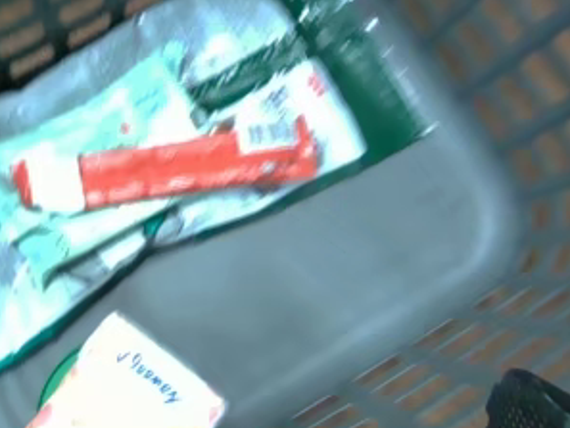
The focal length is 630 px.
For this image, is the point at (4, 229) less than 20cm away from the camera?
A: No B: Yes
A: No
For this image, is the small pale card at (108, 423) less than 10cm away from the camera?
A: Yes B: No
B: No
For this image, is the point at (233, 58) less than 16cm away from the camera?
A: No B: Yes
A: No
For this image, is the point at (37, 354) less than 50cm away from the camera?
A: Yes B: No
A: Yes
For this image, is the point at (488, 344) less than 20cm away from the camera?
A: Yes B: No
B: No
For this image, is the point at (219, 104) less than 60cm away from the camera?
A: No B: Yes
B: Yes
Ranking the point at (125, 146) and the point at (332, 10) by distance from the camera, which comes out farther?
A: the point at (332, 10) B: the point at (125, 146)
A: the point at (332, 10)
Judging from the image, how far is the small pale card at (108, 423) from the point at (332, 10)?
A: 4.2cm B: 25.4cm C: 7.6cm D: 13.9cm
B: 25.4cm
